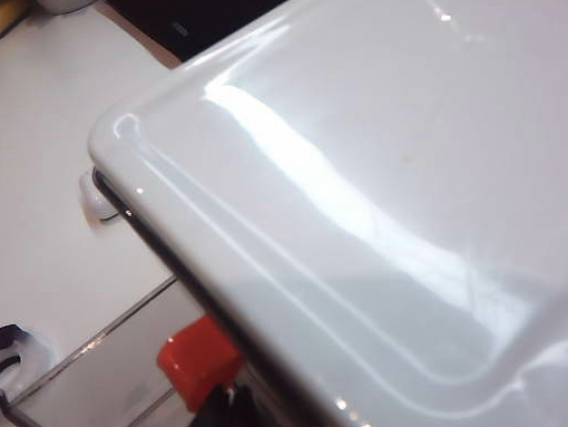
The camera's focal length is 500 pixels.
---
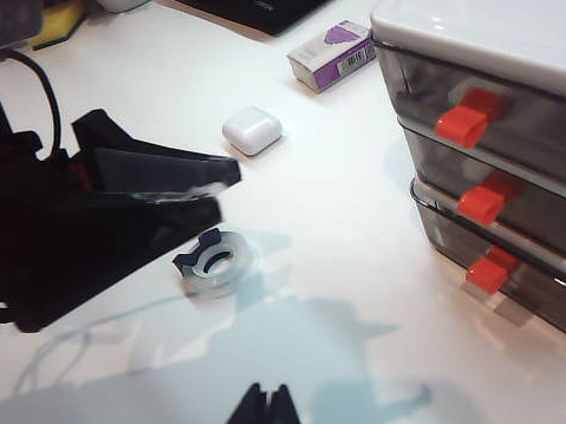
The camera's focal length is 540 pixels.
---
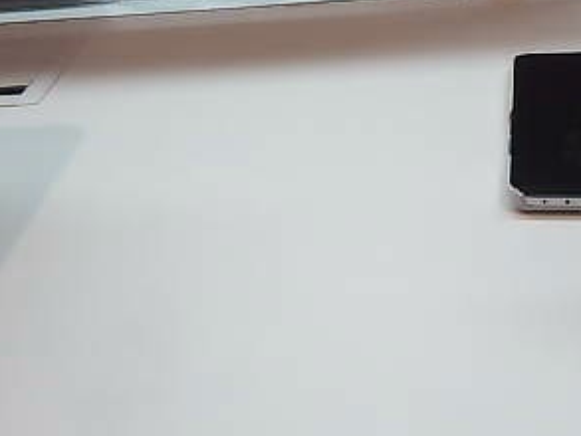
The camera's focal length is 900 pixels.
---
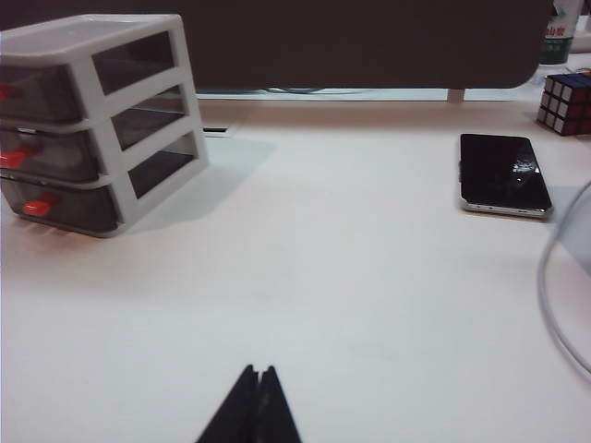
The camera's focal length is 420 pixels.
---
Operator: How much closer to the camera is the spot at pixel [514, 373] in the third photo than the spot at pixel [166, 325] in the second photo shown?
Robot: 67 mm
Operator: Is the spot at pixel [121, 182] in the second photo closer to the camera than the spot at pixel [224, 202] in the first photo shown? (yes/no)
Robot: No
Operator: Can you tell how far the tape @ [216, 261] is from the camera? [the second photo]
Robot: About 400 mm
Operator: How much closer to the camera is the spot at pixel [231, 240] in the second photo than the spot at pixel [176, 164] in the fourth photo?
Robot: 60 mm
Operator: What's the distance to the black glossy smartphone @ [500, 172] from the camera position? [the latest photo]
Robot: About 423 mm
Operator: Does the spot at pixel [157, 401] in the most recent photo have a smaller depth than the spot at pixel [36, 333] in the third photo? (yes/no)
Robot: Yes
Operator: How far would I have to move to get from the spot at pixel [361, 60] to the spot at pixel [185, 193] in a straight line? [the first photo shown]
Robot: About 56 mm
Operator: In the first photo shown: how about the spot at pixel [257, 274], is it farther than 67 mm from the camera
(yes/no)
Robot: Yes
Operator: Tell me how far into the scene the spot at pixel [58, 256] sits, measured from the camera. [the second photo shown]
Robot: About 219 mm
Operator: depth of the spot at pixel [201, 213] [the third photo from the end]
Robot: About 215 mm
